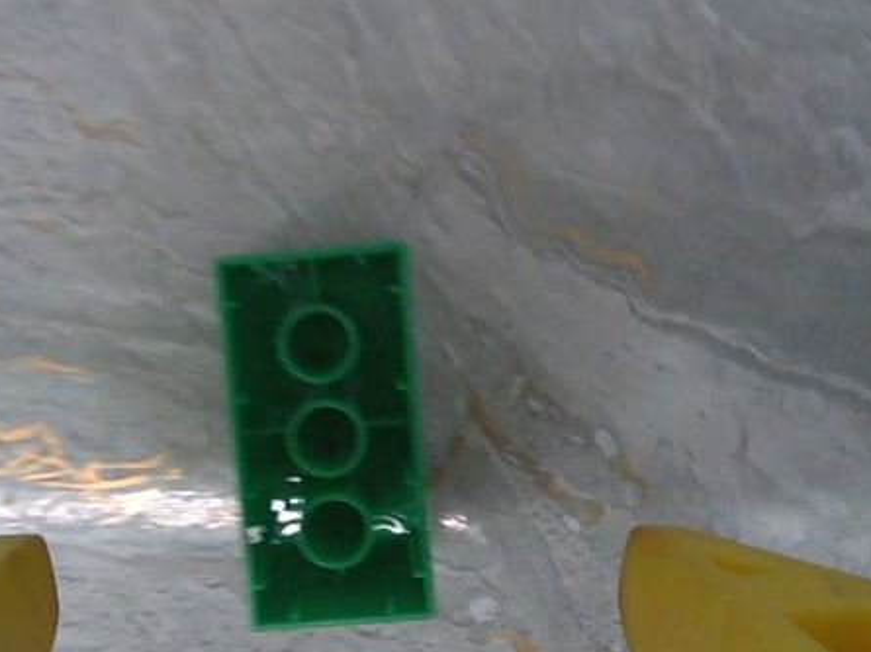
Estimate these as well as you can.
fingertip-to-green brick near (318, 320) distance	1.8 inches
